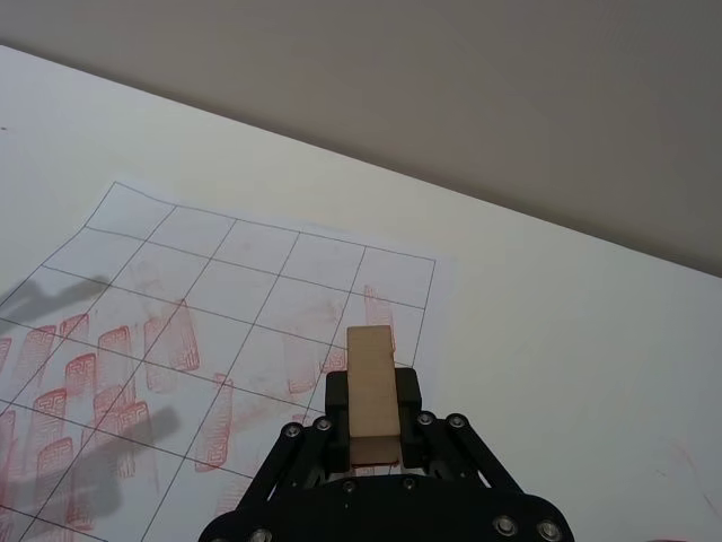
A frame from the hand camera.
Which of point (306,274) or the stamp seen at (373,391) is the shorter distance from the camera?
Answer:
the stamp seen at (373,391)
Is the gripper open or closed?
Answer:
The gripper is closed around a tan block.
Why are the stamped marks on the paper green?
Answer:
The stamped marks on the paper are red, not green.
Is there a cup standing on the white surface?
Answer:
No, there is no cup in view on the white surface.
